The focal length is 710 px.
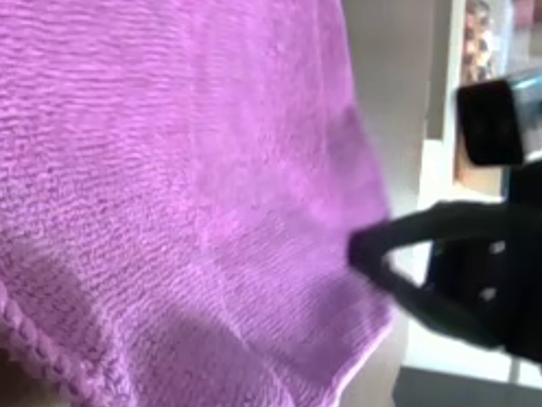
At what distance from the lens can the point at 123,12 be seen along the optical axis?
0.164m

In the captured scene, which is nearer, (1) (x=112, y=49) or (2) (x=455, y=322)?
(1) (x=112, y=49)

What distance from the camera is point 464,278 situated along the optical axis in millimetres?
337

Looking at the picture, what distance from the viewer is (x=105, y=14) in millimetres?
157

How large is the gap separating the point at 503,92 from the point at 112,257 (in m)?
0.243

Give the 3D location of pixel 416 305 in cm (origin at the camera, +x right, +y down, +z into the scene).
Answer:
(6.1, 4.5, 32.6)

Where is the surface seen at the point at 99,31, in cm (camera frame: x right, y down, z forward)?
(-3.8, -3.8, 15.5)

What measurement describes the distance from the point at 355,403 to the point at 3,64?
0.526 m

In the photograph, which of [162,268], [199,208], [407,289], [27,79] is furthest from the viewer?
[407,289]

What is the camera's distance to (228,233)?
231mm

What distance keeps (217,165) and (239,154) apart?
21mm

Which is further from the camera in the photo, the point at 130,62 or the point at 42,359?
the point at 130,62

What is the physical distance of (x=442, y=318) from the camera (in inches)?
12.90

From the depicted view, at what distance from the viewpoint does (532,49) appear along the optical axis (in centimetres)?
166.5

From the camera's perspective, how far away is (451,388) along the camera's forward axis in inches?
133.63

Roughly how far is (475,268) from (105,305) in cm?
21.9

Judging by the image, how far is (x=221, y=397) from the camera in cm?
16.7

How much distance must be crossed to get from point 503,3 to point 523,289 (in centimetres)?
97.7

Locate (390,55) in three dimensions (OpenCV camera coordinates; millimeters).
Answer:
(88, -114, 591)

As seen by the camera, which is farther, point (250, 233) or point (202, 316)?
point (250, 233)

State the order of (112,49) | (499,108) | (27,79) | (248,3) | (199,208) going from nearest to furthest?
1. (27,79)
2. (112,49)
3. (199,208)
4. (248,3)
5. (499,108)

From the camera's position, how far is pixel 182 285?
0.192m

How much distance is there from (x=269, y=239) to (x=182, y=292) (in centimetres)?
7.4
